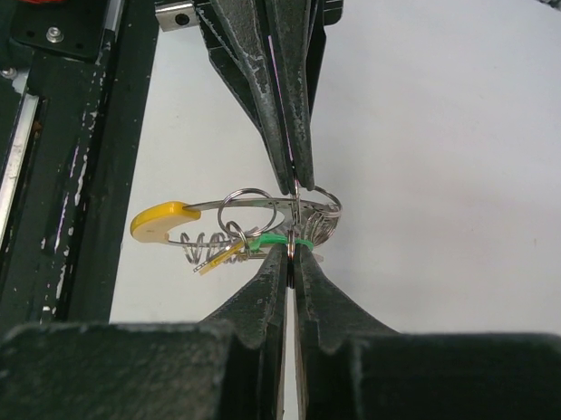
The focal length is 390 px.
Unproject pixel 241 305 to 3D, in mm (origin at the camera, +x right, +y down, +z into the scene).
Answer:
(-9, 22, 88)

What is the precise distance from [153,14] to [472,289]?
485 mm

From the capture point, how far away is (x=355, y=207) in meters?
0.44

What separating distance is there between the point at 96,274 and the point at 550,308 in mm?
554

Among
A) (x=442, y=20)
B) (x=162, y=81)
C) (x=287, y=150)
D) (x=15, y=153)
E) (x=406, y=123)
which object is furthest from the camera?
(x=442, y=20)

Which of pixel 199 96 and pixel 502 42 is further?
pixel 502 42

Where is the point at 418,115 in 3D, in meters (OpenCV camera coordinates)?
(0.183, -0.126, 0.509)

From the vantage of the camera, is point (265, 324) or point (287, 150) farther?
point (287, 150)

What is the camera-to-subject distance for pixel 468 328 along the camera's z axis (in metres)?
0.46

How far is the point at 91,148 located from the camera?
0.36 metres

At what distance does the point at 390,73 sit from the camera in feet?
1.67

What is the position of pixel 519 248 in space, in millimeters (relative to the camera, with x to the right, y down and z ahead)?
(325, 52, 514)

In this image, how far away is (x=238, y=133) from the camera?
415 mm

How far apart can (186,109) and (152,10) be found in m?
0.12

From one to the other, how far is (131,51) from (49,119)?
4.34 inches

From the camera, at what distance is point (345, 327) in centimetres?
7.4

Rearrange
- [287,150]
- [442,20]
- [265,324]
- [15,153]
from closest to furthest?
[265,324], [287,150], [15,153], [442,20]

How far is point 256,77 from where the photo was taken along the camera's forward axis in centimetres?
12.5

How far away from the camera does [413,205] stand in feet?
1.54

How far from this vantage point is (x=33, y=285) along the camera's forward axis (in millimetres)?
318

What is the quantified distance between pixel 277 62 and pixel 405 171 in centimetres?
38.8

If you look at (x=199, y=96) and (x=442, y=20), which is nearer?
(x=199, y=96)

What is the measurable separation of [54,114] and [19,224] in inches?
4.06
